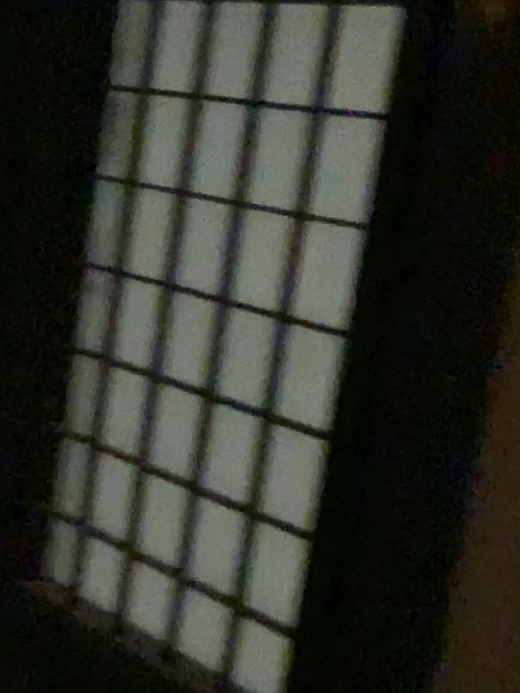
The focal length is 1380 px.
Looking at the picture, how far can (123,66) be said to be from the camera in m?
1.56

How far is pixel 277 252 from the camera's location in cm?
139

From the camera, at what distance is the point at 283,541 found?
4.44 ft

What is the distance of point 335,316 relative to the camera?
128 centimetres

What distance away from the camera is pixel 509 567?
711 millimetres

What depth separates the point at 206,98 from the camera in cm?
149

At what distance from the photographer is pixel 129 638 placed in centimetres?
149

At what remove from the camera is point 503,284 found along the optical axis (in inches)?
42.5
